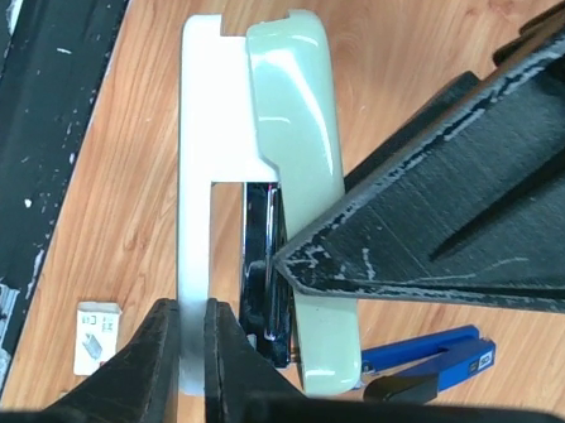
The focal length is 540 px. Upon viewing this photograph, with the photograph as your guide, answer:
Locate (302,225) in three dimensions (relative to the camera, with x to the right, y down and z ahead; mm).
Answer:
(5, 4, 141)

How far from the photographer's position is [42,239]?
367 millimetres

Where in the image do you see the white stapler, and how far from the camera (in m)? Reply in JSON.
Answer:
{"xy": [287, 106], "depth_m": 0.136}

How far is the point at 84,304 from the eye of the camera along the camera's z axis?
1.274 feet

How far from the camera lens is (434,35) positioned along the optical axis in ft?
1.52

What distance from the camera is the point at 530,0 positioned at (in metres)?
0.49

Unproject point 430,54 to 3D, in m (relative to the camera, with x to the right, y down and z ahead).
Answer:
(0.115, -0.125, 0.468)

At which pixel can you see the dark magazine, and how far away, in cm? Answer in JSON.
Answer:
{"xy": [266, 277], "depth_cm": 14.4}

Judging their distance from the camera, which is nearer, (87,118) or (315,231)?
(315,231)

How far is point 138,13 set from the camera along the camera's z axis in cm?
36.1

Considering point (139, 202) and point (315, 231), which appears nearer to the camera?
point (315, 231)

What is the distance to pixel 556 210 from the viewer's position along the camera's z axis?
12.8 cm

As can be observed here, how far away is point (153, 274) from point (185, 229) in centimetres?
28.9

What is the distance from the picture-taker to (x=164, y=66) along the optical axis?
378mm

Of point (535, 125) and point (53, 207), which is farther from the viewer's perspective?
point (53, 207)

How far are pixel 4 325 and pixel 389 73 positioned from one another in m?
0.36

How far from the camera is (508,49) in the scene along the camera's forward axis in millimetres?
151

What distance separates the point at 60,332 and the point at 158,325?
0.32 metres
